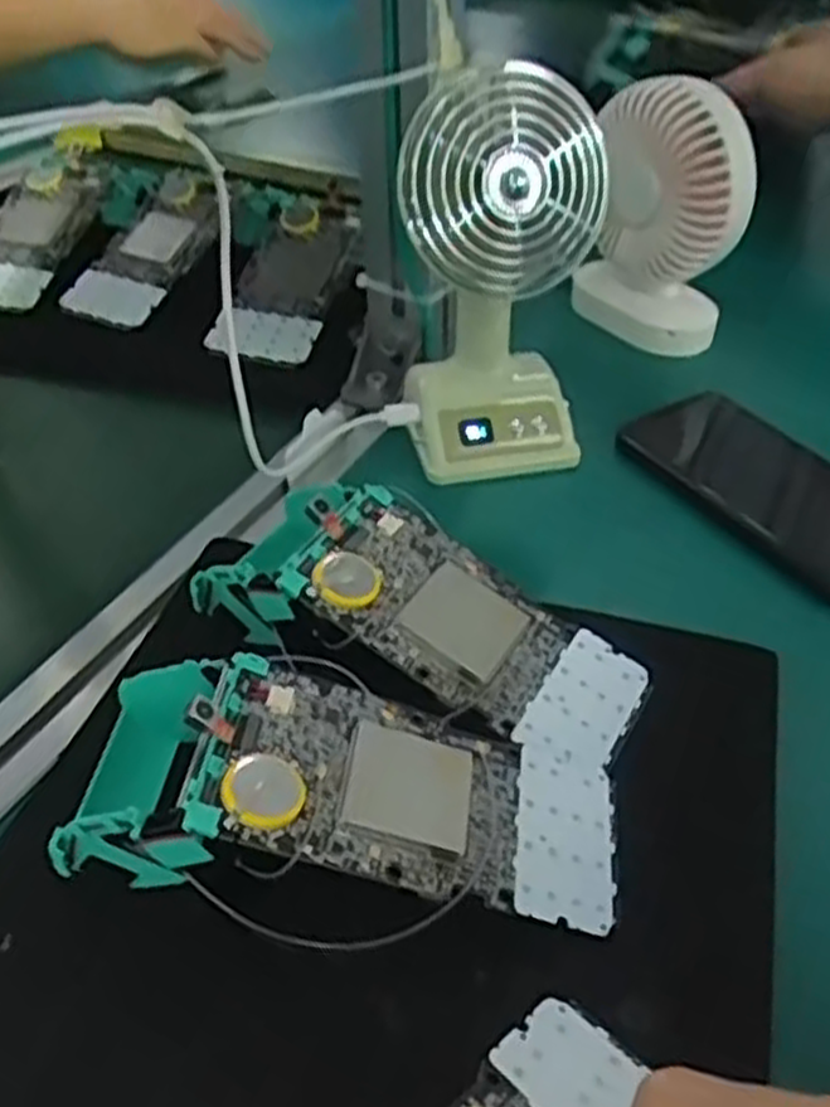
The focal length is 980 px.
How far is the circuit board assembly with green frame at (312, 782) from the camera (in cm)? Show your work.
Edge pixels: (52, 831), (518, 856)
Actual span ≈ 14.9 cm
Apparent span = √((518 − 52)² + (856 − 831)²) = 467 px
Distance from the camera = focal length × actual span / apparent span = 980 × 14.9 / 467 = 31.3 cm
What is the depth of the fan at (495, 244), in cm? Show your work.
Edge pixels: (505, 61), (516, 476)
Actual span ≈ 19.4 cm
Apparent span = √((516 − 505)² + (476 − 61)²) = 415 px
Distance from the camera = focal length × actual span / apparent span = 980 × 19.4 / 415 = 45.8 cm
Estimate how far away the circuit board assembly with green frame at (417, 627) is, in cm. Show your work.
Edge pixels: (201, 568), (549, 694)
Actual span ≈ 14.3 cm
Apparent span = √((549 − 201)² + (694 − 568)²) = 370 px
Distance from the camera = focal length × actual span / apparent span = 980 × 14.3 / 370 = 37.9 cm
